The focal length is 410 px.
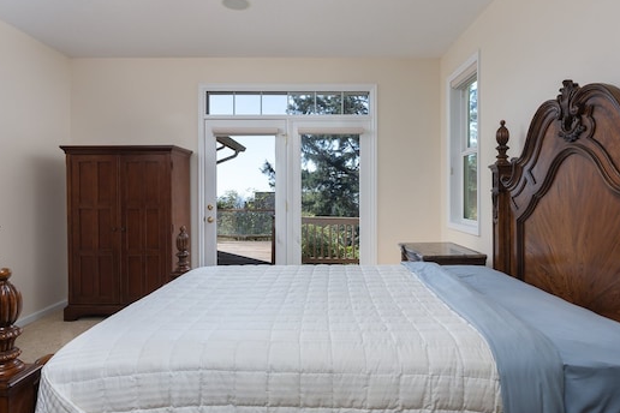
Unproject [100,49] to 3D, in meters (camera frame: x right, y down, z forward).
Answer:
(-2.07, -1.55, 4.10)

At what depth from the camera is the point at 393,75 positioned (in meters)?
4.24

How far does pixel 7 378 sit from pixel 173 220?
107 inches

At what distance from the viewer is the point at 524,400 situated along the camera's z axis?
1116 millimetres

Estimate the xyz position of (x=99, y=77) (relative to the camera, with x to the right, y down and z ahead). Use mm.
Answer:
(-2218, -1363, 4370)

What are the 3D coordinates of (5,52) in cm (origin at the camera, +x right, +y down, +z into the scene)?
(-259, -132, 356)

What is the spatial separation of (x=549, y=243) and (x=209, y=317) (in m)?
1.69

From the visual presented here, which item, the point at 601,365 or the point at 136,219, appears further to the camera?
the point at 136,219

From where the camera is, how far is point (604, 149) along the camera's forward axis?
162cm

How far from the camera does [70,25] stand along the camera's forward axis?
353 cm

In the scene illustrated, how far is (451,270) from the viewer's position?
2286 millimetres

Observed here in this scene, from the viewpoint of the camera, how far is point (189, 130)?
4348mm

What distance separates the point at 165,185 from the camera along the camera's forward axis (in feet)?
12.6

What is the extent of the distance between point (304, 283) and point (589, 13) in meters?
1.94

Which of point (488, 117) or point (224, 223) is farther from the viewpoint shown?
point (224, 223)

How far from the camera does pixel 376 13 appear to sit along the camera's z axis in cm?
321

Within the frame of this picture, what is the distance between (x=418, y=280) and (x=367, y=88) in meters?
2.64

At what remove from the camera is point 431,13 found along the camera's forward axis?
3.21 metres

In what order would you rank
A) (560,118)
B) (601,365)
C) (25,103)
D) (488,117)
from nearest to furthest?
1. (601,365)
2. (560,118)
3. (488,117)
4. (25,103)

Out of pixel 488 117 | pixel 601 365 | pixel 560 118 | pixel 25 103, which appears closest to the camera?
pixel 601 365

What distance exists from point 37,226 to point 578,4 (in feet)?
15.0

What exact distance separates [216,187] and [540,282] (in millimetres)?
3259

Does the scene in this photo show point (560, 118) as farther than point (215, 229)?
No
